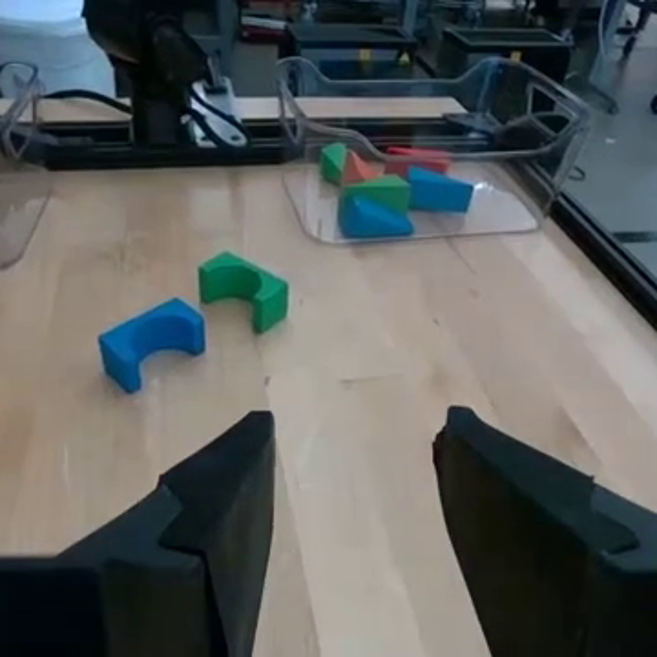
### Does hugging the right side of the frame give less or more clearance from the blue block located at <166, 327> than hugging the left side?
More.

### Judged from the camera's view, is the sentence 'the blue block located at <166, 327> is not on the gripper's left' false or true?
False.

